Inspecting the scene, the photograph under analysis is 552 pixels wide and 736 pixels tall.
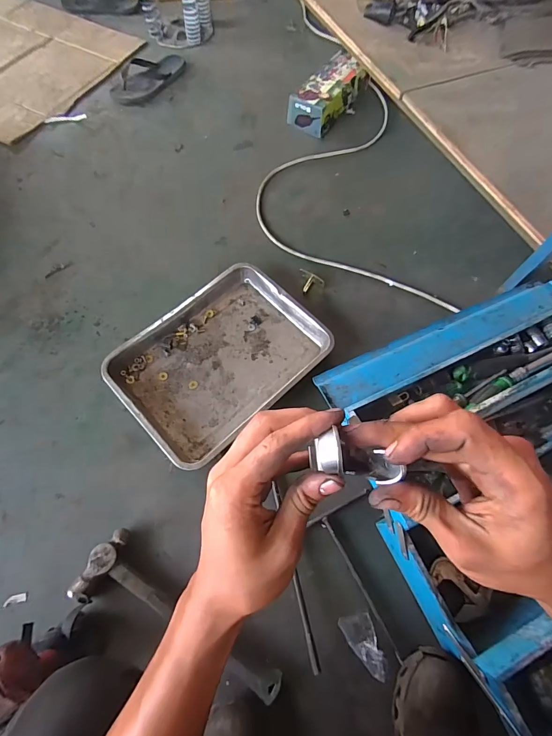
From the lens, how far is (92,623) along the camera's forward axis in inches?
20.96

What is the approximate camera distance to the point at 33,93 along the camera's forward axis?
1.042 m

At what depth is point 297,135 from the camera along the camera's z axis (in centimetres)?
102.3

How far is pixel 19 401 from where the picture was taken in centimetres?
69.0

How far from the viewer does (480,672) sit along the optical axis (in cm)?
46.1

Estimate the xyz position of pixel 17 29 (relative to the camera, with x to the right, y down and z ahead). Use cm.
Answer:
(-80.4, -105.3, 114.6)

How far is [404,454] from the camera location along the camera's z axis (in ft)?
0.667

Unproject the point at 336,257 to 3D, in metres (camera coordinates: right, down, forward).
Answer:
(0.144, -0.265, 0.883)

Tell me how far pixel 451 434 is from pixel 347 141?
1.048m

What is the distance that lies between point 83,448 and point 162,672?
52.6cm

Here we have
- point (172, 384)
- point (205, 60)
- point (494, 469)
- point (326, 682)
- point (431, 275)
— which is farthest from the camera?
point (205, 60)

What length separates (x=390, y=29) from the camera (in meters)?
0.944

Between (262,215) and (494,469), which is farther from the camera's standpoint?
(262,215)

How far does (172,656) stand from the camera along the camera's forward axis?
22.8 cm

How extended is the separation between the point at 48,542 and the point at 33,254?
60.3cm

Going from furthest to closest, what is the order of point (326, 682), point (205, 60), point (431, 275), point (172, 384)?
point (205, 60) → point (431, 275) → point (172, 384) → point (326, 682)

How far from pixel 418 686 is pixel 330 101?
47.53 inches

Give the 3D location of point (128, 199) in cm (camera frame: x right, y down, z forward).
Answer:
(-36.7, -41.9, 91.4)

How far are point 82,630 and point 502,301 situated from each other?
34.43 inches

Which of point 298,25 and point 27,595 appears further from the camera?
point 298,25

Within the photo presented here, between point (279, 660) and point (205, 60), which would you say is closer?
point (279, 660)

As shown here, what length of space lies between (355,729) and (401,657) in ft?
0.374

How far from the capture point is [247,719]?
501 millimetres
